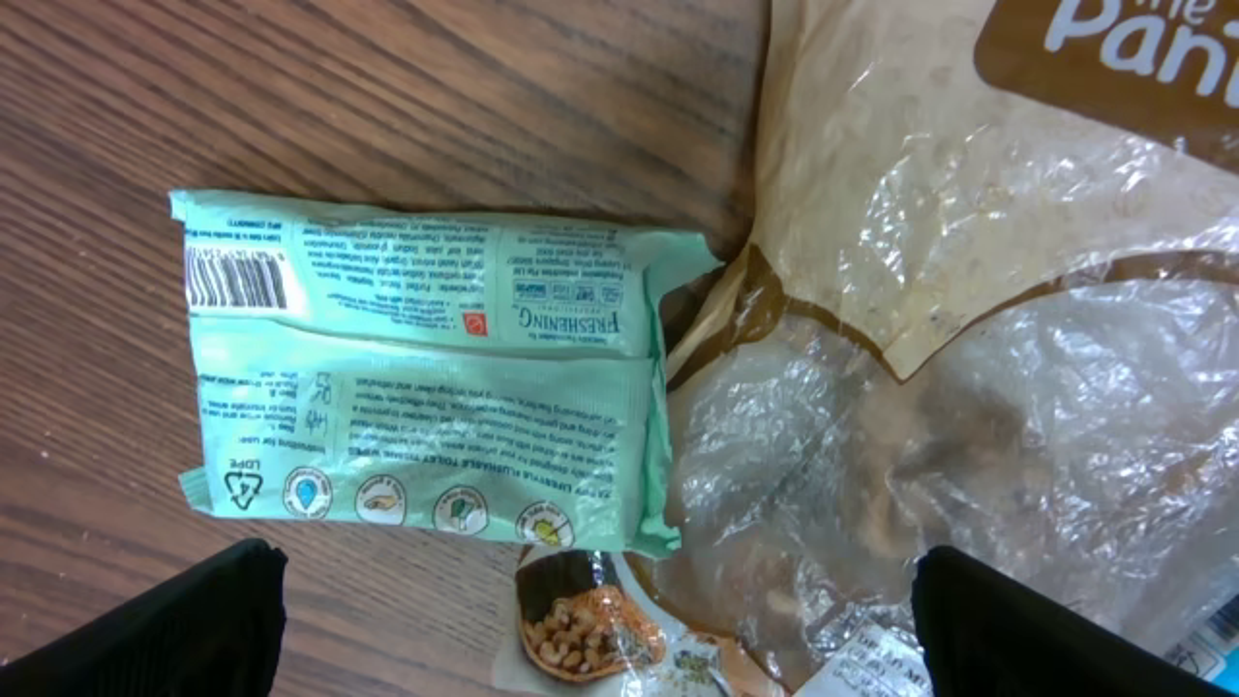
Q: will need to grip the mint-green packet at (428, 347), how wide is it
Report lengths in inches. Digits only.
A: 2.7
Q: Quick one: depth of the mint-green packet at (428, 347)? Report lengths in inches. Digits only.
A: 5.2
